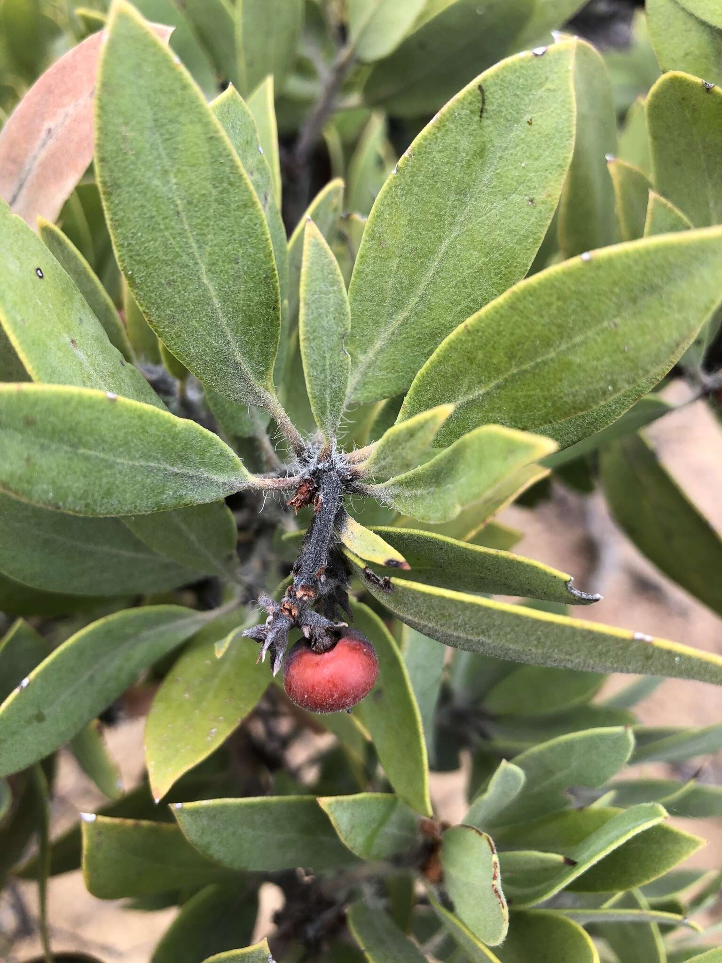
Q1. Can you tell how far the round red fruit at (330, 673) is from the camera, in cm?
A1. Roughly 11.0 cm.

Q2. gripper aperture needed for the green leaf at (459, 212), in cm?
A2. Approximately 1.7 cm.

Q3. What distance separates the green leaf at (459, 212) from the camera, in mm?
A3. The camera is 117 mm from the green leaf at (459, 212).

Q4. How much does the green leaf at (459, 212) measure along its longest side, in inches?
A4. I'd put the green leaf at (459, 212) at 1.7 in.

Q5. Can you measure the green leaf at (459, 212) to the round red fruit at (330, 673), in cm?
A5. I get 5.0 cm.

